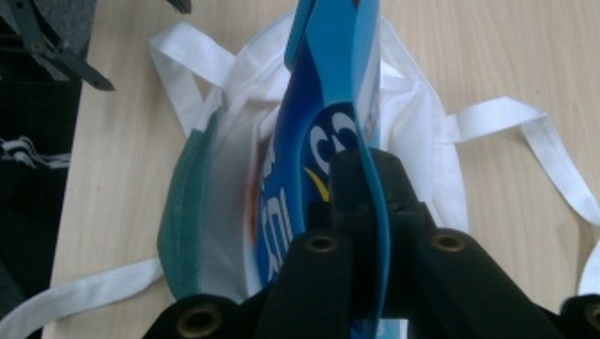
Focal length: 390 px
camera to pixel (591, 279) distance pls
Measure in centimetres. 31.1 centimetres
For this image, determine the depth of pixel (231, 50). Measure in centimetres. 33.3 centimetres
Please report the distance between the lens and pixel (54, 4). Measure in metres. 1.048 metres
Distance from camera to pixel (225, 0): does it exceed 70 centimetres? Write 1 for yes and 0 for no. 0
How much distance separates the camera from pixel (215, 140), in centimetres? 24.7 centimetres
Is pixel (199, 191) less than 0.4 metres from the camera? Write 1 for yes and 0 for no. 1
